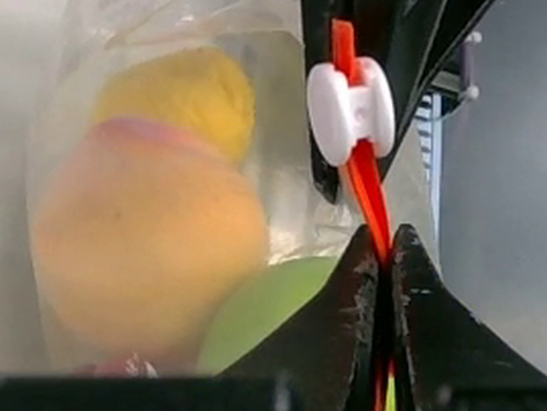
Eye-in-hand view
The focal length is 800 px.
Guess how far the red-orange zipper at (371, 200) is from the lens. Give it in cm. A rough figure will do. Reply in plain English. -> The red-orange zipper at (371, 200) is at a depth of 13 cm.
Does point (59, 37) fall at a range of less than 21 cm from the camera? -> no
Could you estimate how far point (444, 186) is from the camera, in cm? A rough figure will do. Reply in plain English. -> The distance between the lens and point (444, 186) is 51 cm.
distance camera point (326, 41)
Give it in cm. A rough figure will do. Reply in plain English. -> From the lens, point (326, 41) is about 14 cm away.
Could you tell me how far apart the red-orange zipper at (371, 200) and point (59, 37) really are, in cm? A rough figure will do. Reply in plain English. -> The actual distance between the red-orange zipper at (371, 200) and point (59, 37) is close to 34 cm.
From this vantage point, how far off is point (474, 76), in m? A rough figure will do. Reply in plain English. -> The distance from the camera to point (474, 76) is 0.54 m.
